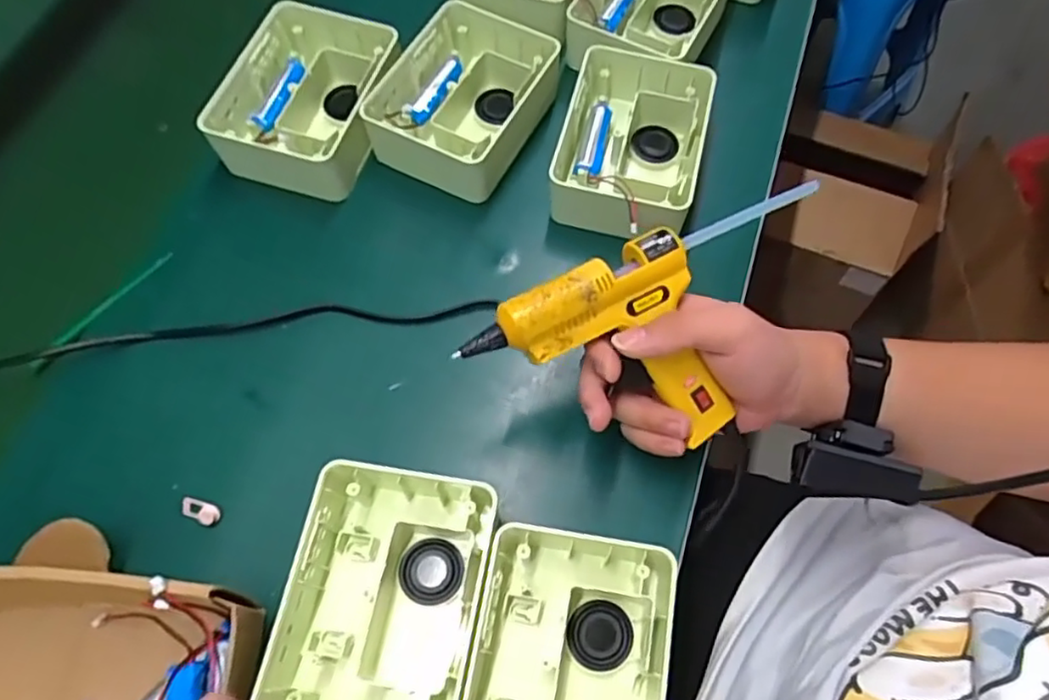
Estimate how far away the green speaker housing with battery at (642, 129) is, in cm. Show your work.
Opposite edges: (648, 54), (611, 235)
Actual size ~ 14.5 cm
Size in the image = sqrt((648 - 611)**2 + (235 - 54)**2) = 185 px
Focal length ~ 660 px
Depth = focal length * actual size / size in the image = 660 * 14.5 / 185 = 51.7 cm
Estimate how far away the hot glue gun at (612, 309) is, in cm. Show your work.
Opposite edges: (796, 186), (692, 450)
Actual size ~ 17.2 cm
Size in the image = sqrt((796 - 692)**2 + (450 - 186)**2) = 284 px
Depth = focal length * actual size / size in the image = 660 * 17.2 / 284 = 40.0 cm
